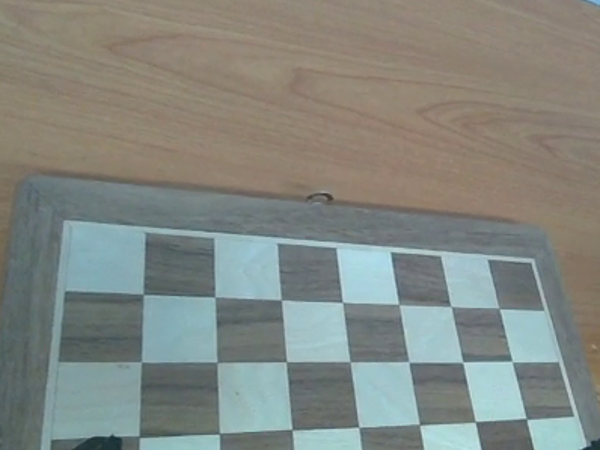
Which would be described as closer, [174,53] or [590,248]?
[174,53]

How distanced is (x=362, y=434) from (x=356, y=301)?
64 mm

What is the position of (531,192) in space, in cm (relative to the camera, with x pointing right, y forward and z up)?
(16.1, 40.1, 2.3)

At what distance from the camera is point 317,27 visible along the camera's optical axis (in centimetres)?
41.2

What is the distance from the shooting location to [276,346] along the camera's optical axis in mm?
261

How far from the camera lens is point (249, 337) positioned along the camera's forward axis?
0.851 feet

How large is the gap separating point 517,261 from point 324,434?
6.24 inches

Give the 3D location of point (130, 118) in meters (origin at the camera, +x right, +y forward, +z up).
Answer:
(-0.090, 0.328, 0.056)

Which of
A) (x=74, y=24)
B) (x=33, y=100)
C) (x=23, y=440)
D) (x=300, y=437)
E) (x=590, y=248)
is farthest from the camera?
(x=590, y=248)

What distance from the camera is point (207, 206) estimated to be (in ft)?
0.942

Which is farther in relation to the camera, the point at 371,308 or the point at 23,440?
the point at 371,308

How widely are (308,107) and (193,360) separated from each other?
187mm

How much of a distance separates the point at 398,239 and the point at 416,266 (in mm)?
18

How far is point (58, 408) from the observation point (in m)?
0.222

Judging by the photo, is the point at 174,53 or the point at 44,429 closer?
the point at 44,429

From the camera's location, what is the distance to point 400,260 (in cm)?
30.6

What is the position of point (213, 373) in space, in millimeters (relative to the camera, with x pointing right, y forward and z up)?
(-36, 247, -62)

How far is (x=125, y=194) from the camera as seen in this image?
0.277m

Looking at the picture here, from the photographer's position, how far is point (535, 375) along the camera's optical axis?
0.972 feet

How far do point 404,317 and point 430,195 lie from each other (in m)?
0.107

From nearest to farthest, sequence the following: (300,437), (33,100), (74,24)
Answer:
(300,437) < (33,100) < (74,24)

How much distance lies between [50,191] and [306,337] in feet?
0.424

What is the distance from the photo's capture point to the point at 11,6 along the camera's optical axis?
340 millimetres
